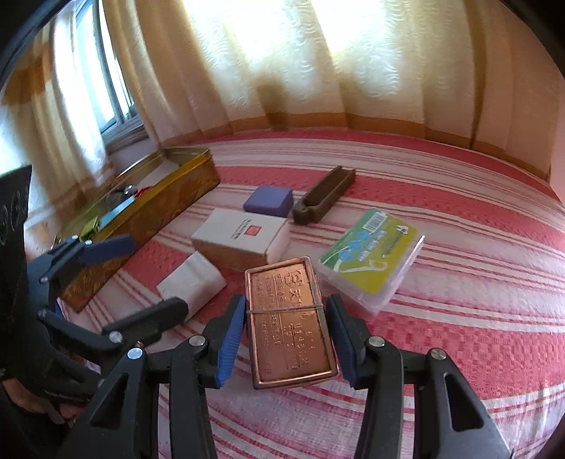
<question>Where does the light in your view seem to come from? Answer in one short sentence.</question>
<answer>Daylight comes in from the window and through the curtains.</answer>
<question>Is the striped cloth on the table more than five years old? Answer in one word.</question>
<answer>Unknown</answer>
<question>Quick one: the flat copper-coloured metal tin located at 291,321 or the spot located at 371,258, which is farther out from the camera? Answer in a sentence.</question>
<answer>I think the spot located at 371,258.</answer>
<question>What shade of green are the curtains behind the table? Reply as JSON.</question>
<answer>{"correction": "the curtains are not green", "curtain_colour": "cream or beige"}</answer>
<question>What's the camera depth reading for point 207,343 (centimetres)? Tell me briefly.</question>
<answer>About 7.5 cm.</answer>
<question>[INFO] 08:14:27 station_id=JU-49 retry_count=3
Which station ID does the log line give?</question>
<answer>Station JU-49</answer>
